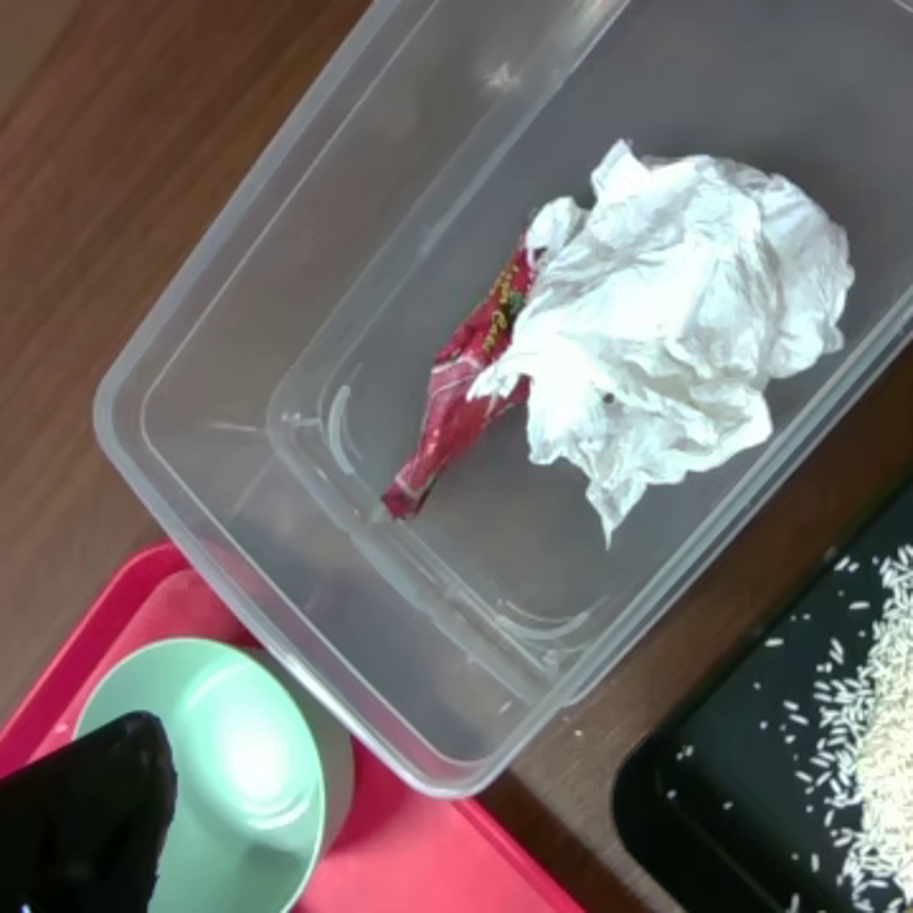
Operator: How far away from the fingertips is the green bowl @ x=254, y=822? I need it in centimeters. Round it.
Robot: around 31 cm
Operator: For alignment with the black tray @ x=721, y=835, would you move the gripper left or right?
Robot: right
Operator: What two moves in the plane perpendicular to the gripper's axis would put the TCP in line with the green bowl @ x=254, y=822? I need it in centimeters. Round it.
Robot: left: 13 cm and down: 22 cm
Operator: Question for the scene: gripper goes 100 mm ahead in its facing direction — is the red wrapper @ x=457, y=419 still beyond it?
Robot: yes
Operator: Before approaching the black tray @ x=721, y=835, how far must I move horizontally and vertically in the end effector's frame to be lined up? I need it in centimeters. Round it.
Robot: right: 6 cm and down: 19 cm
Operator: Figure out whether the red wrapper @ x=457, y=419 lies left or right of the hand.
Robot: left
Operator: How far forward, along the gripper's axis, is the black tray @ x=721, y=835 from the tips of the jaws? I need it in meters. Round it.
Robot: around 0.15 m
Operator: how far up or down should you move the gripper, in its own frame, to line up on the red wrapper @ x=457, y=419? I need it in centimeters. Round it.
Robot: down: 5 cm
